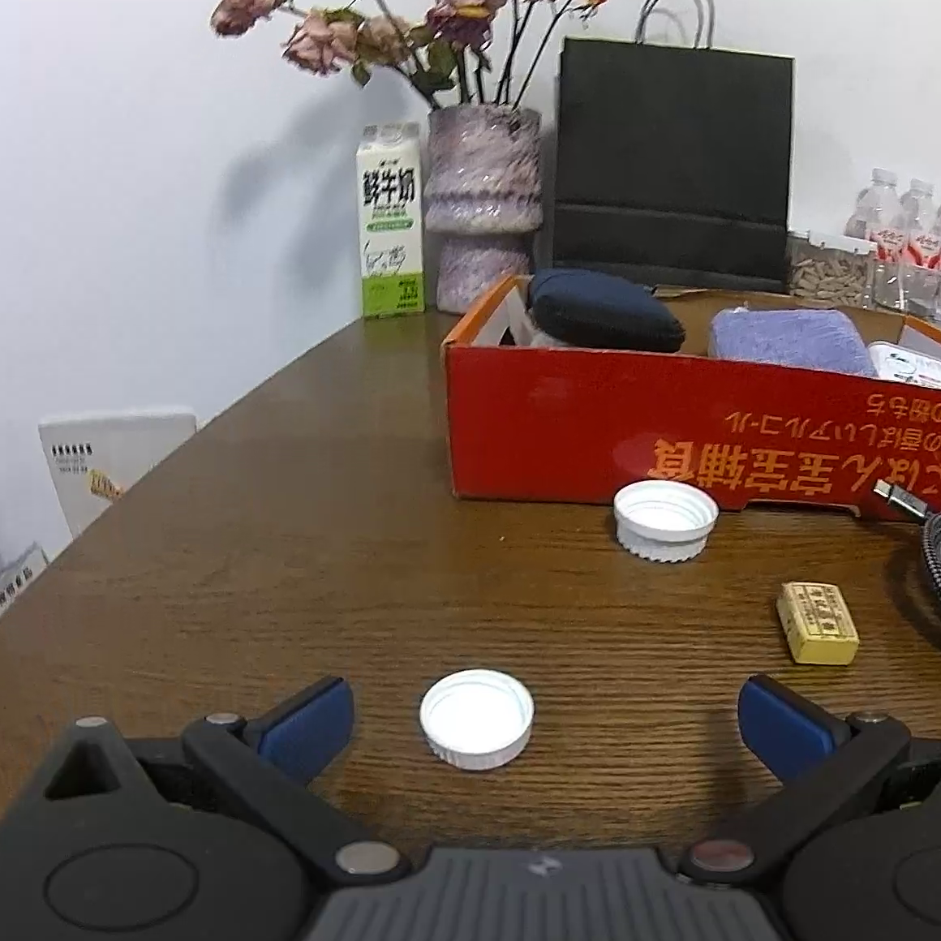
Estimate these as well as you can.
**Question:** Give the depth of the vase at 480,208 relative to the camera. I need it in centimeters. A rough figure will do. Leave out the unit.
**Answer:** 58

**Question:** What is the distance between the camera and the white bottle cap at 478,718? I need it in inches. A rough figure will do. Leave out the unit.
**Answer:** 6

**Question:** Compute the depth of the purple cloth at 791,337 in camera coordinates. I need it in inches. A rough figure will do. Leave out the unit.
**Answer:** 14

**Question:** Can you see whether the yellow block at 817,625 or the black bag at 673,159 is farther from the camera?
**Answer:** black bag

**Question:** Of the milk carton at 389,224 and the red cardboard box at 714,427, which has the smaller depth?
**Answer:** red cardboard box

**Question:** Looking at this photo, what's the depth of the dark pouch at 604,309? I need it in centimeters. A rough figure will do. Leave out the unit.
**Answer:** 27

